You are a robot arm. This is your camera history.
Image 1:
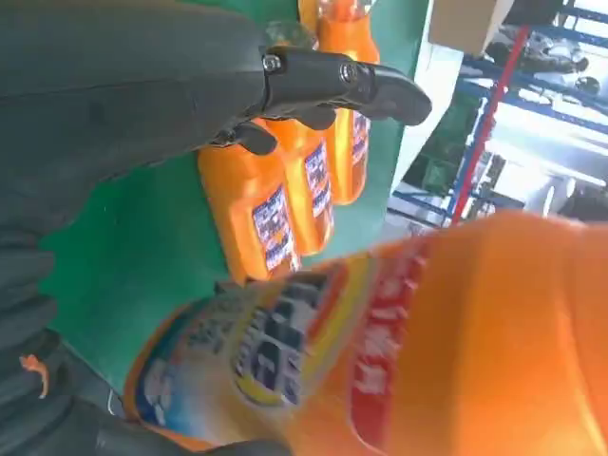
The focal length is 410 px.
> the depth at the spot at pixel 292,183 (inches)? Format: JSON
{"value_in": 17.0}
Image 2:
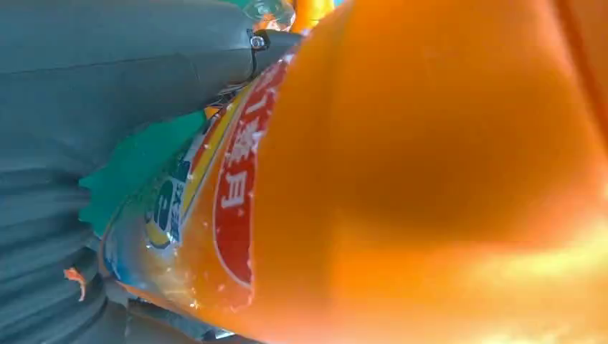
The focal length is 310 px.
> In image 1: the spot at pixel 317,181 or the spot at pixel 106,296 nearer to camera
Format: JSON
{"value": "spot at pixel 106,296"}
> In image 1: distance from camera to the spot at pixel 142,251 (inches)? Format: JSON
{"value_in": 13.8}
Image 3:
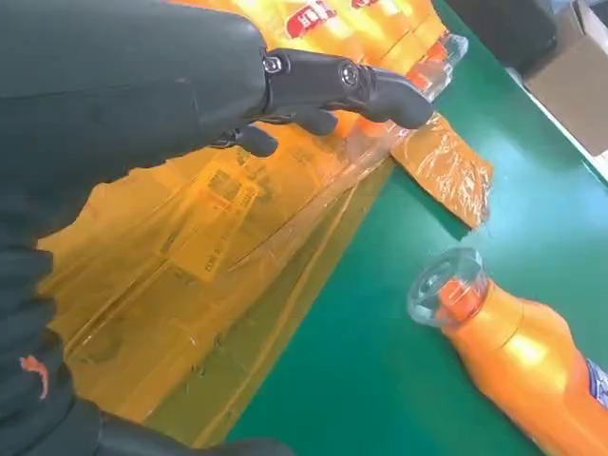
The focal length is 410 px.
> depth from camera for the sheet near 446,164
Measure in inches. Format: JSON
{"value_in": 15.7}
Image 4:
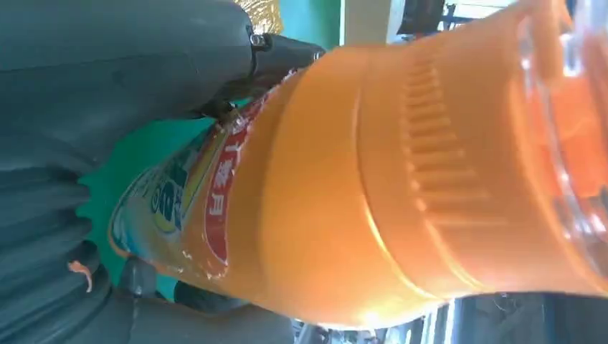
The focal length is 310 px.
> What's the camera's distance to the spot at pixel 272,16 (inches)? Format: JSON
{"value_in": 18.1}
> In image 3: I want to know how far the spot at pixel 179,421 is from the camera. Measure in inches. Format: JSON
{"value_in": 7.2}
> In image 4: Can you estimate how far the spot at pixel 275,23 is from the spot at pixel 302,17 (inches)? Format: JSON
{"value_in": 4.5}
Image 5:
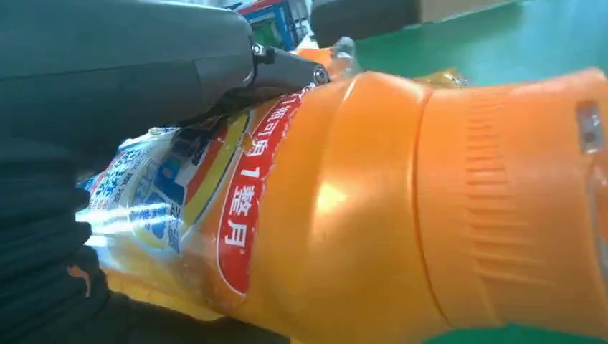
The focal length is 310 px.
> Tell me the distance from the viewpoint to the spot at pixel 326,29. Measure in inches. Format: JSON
{"value_in": 26.9}
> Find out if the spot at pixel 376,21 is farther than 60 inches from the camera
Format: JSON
{"value": false}
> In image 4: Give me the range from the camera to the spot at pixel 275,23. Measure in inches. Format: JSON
{"value_in": 18.6}
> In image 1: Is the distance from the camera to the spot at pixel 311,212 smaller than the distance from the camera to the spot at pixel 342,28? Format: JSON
{"value": false}
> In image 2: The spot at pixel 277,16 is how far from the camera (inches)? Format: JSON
{"value_in": 13.8}
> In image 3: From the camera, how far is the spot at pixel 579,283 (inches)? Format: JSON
{"value_in": 17.7}
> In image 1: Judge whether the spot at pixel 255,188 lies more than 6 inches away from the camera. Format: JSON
{"value": true}
